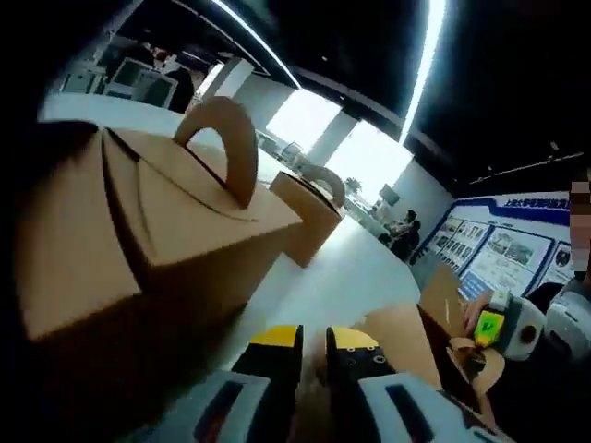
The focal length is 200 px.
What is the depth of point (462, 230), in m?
2.579
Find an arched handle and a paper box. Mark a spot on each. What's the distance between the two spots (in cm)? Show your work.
Arched handle: at (317, 174), depth ~ 26.8 cm
Paper box: at (319, 211), depth ~ 23.2 cm
Difference across the image ~ 5.9 cm
Depth difference = 26.8 - 23.2 = 3.6 cm
Distance = sqrt(difference across the image**2 + depth difference**2) = sqrt(5.9**2 + 3.6**2) = 6.9 cm
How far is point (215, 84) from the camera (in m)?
3.368
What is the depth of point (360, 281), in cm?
34.0
